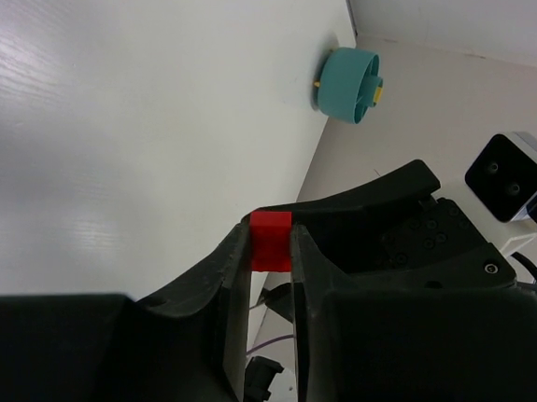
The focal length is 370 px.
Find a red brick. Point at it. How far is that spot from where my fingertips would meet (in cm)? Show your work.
Where the fingertips would meet: pixel (270, 229), depth ~ 14.9 cm
Red brick: pixel (271, 240), depth ~ 14.1 cm
Ahead = object depth - fingertip depth = 14.1 - 14.9 = -0.8 cm
Right of the fingertips ~ 0.1 cm
Down from the fingertips ~ 0.3 cm
Distance = sqrt(ahead**2 + right**2 + down**2) = sqrt((-0.8)**2 + 0.1**2 + 0.3**2) = 0.9 cm
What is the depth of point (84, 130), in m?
0.300
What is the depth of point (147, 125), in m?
0.362
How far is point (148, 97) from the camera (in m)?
0.351
